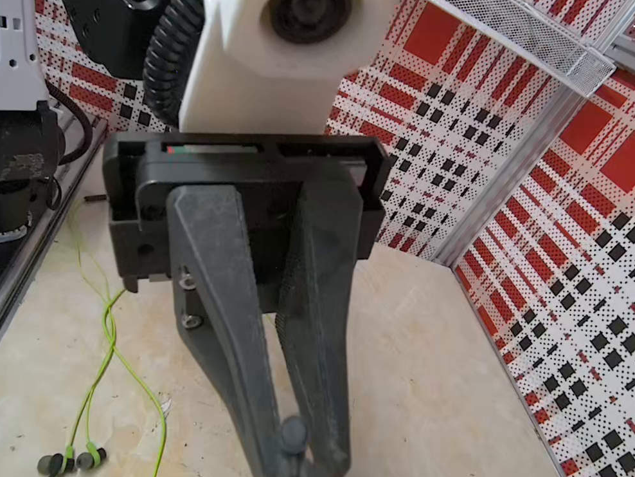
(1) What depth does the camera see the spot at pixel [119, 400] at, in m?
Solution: 0.389 m
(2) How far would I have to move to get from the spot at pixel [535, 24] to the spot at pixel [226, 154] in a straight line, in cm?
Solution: 70.4 cm
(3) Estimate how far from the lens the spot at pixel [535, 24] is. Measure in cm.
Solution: 68.9 cm
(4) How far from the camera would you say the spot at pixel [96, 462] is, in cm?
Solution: 33.6 cm
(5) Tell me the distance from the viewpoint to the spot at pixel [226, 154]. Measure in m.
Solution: 0.148 m
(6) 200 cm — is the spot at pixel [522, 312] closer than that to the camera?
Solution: yes
